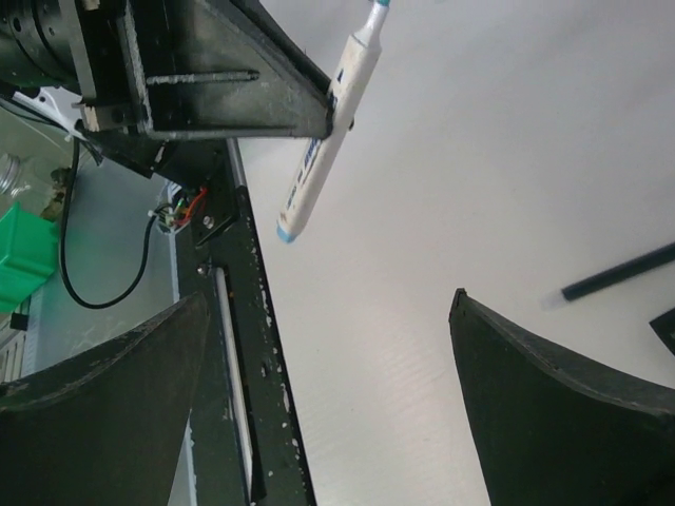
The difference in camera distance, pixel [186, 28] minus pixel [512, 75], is -173 mm.
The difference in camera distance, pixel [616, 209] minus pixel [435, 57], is -130 mm.
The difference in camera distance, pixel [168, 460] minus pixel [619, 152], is -174 mm.
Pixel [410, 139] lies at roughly 392 mm from the camera.
